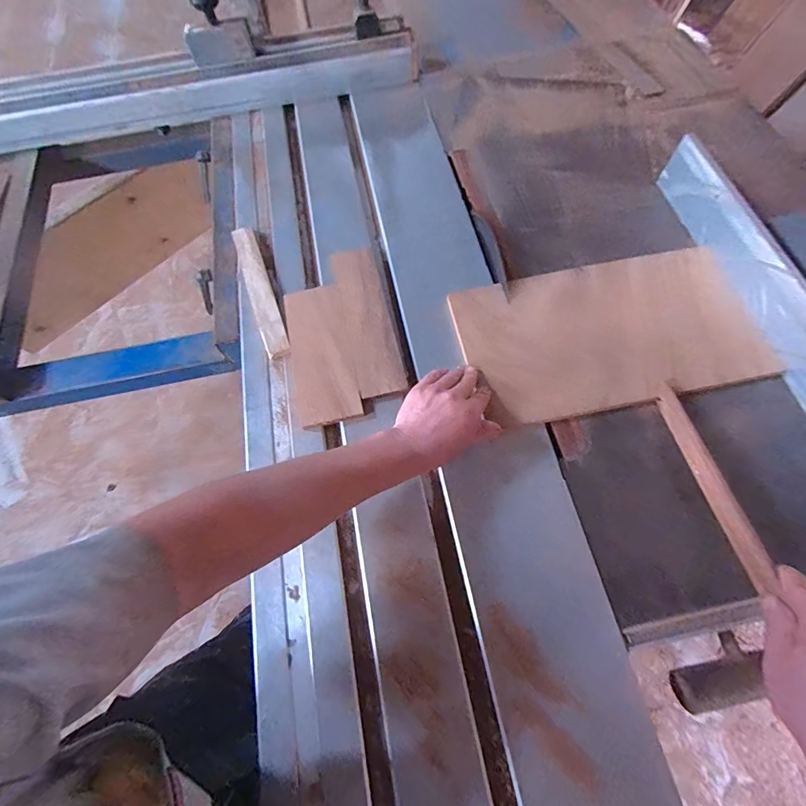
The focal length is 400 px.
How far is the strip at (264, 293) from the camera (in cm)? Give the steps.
Edges: (239, 228), (280, 359)
Physical size: about 20.3 cm
Size in the image = sqrt((280 - 239)^2 + (359 - 228)^2) = 137 px
Distance from the camera = focal length * physical size / size in the image = 400 * 20.3 / 137 = 59.3 cm
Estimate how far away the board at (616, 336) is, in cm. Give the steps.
Edges: (465, 361), (744, 305)
Physical size: about 37.4 cm
Size in the image = sqrt((744 - 465)^2 + (361 - 305)^2) = 285 px
Distance from the camera = focal length * physical size / size in the image = 400 * 37.4 / 285 = 52.5 cm
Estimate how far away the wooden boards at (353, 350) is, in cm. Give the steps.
Edges: (333, 254), (370, 399)
Physical size: about 21.1 cm
Size in the image = sqrt((370 - 333)^2 + (399 - 254)^2) = 150 px
Distance from the camera = focal length * physical size / size in the image = 400 * 21.1 / 150 = 56.3 cm
